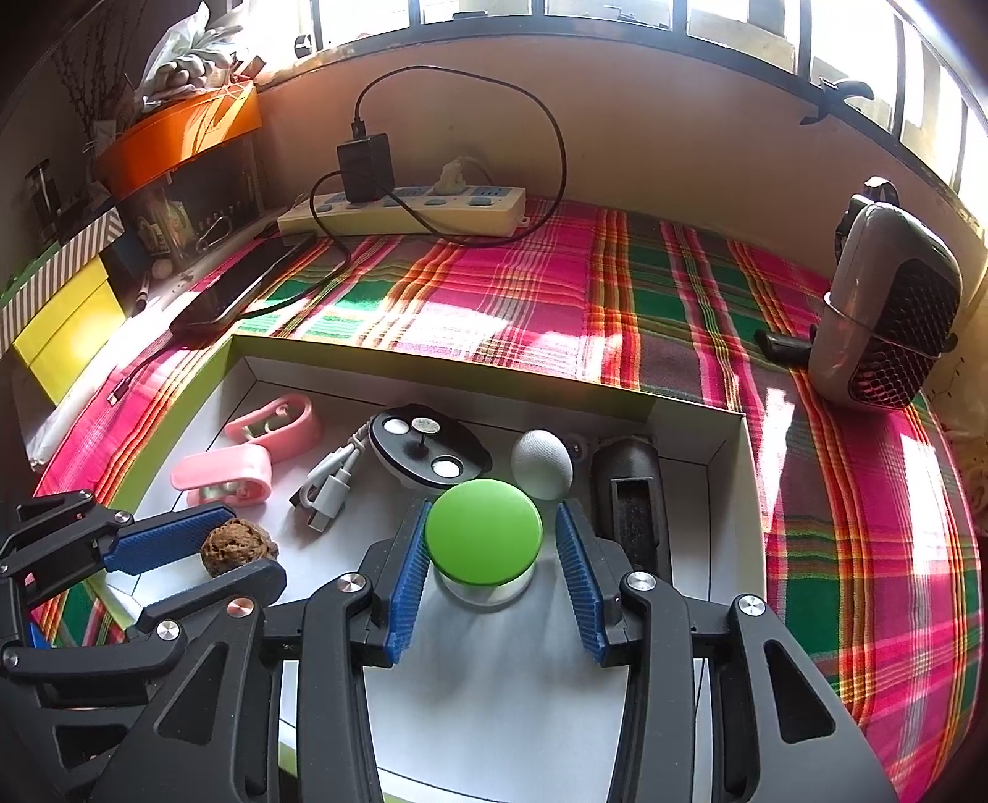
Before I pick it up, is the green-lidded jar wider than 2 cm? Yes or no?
Yes.

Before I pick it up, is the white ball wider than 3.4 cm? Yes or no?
No.

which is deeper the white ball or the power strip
The power strip.

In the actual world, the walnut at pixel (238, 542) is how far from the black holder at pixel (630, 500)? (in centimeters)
Roughly 13.3 cm.

